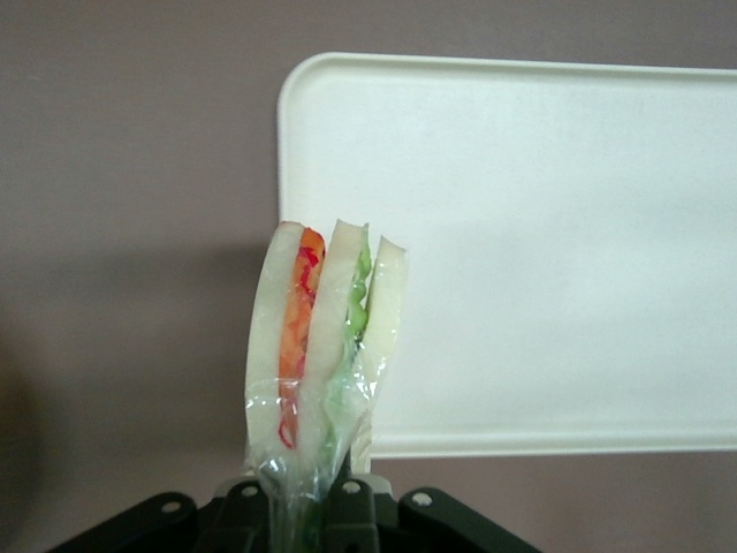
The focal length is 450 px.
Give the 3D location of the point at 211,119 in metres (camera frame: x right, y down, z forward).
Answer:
(-0.101, -0.102, 0.279)

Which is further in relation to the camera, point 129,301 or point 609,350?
point 609,350

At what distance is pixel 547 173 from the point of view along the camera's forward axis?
0.978ft

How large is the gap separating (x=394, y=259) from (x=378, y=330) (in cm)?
2.7

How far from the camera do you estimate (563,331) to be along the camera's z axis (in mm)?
321

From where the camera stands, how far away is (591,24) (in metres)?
0.282

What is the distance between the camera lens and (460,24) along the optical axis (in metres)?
0.277

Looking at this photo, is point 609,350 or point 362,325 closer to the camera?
point 362,325

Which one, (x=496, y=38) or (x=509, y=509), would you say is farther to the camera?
(x=509, y=509)

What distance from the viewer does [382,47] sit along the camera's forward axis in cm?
27.7

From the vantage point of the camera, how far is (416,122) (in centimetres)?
28.6

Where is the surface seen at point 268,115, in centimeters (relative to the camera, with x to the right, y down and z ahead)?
(-6.5, -10.5, 28.0)

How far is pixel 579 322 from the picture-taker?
321 millimetres

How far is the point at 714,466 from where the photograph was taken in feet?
1.161

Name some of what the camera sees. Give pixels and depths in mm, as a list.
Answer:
- sandwich (323,347): 136 mm
- tray (542,220): 304 mm

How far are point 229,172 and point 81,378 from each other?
0.177 m

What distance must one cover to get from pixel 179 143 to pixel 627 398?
1.196 feet

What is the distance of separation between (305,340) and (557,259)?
23.1 centimetres
